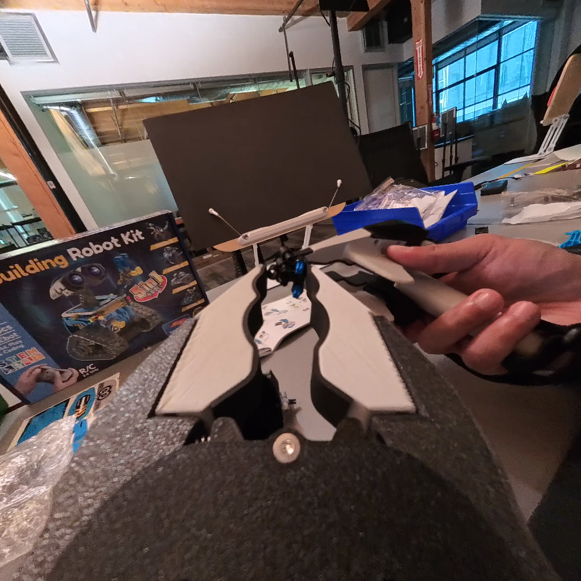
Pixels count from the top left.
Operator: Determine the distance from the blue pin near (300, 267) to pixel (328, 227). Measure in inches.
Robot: 160.7 in.
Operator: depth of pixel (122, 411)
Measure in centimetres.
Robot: 6.2 cm.
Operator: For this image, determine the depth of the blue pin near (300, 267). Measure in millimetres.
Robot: 144 mm.
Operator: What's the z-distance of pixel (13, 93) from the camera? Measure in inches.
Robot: 99.2 in.
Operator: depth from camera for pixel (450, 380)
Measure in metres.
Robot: 0.240 m.
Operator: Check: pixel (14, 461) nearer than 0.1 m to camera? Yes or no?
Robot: No.
